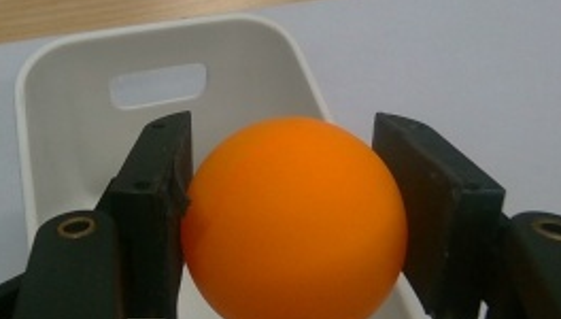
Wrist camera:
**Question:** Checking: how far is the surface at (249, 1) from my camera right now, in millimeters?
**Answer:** Roughly 352 millimeters.

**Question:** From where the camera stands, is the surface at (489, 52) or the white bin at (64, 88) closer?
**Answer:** The white bin at (64, 88).

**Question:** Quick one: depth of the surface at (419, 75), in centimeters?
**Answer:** Roughly 31.0 centimeters.

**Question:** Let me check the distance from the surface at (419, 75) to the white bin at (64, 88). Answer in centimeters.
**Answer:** Roughly 22.5 centimeters.

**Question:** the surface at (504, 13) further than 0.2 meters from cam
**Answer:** Yes.

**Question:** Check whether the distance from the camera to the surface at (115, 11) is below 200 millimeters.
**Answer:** No.

